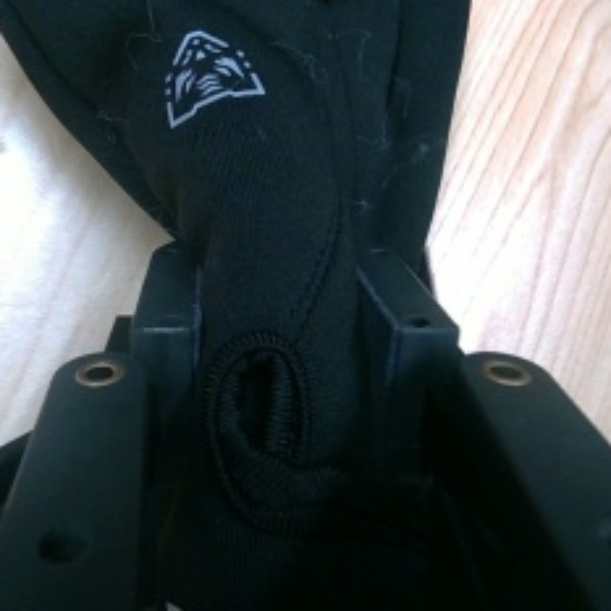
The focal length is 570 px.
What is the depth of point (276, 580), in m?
0.080
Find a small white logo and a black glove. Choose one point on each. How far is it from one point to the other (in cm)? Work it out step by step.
Small white logo: pixel (208, 77), depth ~ 9.2 cm
Black glove: pixel (253, 95), depth ~ 9.1 cm
Offset across the image ~ 0.8 cm
Depth offset = 9.2 - 9.1 = 0.1 cm
Total distance = sqrt(offset across the image**2 + depth offset**2) = sqrt(0.8**2 + 0.1**2) = 0.8 cm
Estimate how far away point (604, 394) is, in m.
0.126
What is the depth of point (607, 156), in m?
0.143
